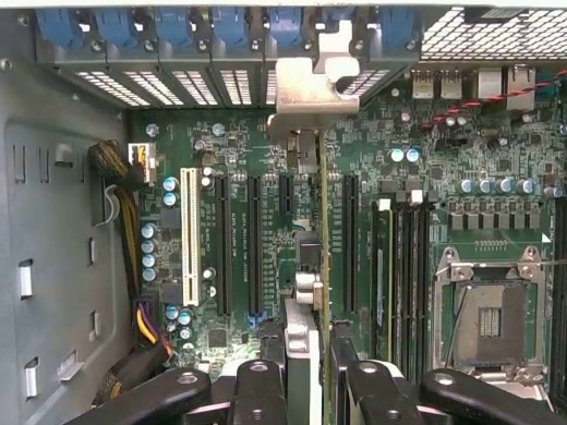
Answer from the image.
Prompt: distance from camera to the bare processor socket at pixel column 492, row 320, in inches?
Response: About 11.2 in

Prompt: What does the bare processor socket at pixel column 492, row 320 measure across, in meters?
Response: About 0.045 m

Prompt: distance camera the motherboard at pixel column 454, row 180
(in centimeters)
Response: About 28.1 cm

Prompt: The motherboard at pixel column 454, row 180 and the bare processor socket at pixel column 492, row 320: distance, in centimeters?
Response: About 9.8 cm

